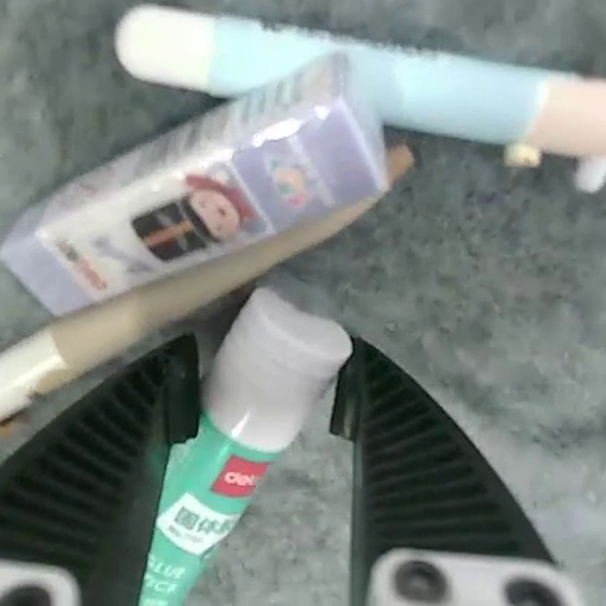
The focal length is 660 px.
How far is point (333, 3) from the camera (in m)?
0.105
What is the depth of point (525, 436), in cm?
13.4
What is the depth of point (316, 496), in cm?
14.2
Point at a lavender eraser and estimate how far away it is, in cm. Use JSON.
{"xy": [289, 153], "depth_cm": 9.4}
